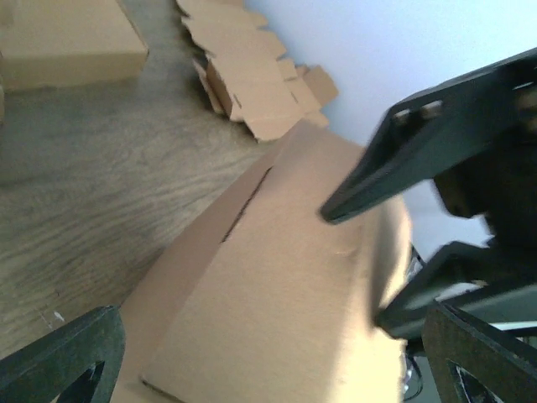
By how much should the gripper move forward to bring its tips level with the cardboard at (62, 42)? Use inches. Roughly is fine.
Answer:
14 inches.
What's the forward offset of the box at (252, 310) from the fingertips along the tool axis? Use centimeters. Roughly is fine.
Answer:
3 centimeters.
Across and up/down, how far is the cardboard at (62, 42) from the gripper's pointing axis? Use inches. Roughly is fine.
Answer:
Left by 10 inches, up by 3 inches.
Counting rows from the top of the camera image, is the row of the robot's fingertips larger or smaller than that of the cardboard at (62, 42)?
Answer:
Larger.
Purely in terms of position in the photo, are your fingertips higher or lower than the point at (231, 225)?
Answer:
Lower.
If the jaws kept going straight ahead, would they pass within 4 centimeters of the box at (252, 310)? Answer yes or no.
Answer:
Yes.
